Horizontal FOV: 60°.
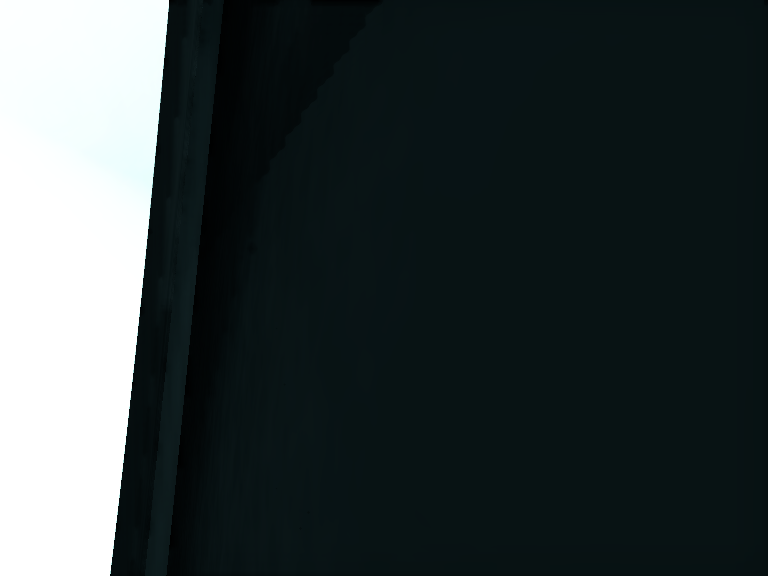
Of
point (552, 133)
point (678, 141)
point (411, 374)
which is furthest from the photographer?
point (411, 374)

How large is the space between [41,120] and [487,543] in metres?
2.08

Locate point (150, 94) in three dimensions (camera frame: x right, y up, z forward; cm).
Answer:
(-68.9, 57.1, 196.4)

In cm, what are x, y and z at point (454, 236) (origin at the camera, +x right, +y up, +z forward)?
(1.6, 1.2, 15.1)

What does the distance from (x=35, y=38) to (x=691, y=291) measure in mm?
2179

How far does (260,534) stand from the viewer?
373 millimetres

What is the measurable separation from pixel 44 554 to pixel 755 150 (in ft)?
7.11

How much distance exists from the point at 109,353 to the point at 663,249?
2015mm

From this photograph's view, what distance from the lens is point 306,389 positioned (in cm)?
29.1

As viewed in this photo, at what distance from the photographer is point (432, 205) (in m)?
0.17

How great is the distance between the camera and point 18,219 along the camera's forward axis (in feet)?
6.07

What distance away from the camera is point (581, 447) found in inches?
3.85

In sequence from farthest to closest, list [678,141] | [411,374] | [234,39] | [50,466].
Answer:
[50,466] → [234,39] → [411,374] → [678,141]

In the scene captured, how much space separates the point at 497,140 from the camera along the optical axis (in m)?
0.13

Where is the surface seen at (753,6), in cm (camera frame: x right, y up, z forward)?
(4.2, 3.2, 7.5)

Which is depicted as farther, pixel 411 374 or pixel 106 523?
pixel 106 523

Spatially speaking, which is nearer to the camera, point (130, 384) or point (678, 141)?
point (678, 141)

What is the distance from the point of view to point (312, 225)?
31.4 cm

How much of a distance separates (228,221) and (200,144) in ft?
4.04

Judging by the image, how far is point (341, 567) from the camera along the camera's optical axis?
212mm

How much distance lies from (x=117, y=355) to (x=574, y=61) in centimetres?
199.2

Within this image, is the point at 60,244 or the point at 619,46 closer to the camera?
the point at 619,46

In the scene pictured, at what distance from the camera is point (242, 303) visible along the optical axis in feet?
1.95
